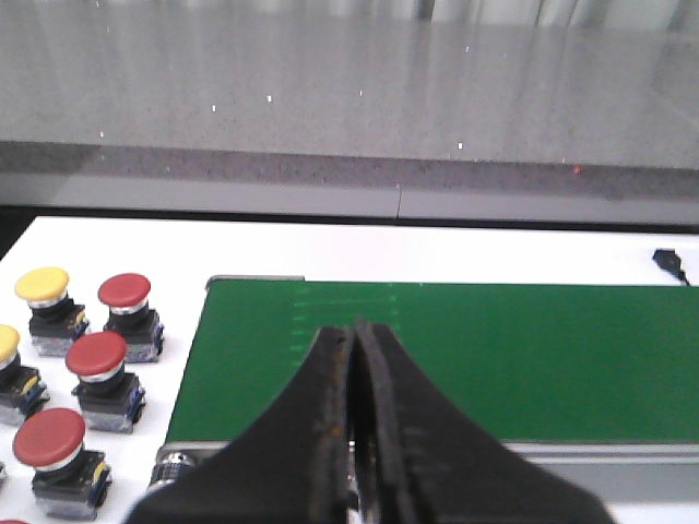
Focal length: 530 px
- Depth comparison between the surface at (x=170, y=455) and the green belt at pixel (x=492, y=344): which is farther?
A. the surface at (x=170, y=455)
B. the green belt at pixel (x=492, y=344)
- B.
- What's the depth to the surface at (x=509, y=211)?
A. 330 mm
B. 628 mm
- B.
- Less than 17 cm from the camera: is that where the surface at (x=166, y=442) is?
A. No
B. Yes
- A.
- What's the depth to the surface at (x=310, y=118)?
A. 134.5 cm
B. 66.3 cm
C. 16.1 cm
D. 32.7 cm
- B.
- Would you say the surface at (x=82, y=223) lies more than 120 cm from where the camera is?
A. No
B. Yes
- A.
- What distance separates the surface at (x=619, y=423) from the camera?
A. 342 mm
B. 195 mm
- A.
